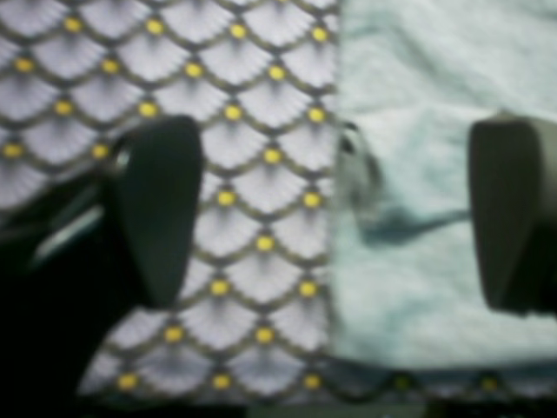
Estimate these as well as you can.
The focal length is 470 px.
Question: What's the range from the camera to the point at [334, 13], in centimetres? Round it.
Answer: 22 cm

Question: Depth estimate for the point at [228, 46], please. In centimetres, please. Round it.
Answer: 22 cm

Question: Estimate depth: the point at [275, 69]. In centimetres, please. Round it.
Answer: 22 cm

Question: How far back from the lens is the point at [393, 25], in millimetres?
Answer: 218 mm

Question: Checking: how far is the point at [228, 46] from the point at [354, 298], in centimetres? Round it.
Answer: 13 cm

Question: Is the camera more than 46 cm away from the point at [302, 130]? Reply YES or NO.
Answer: NO

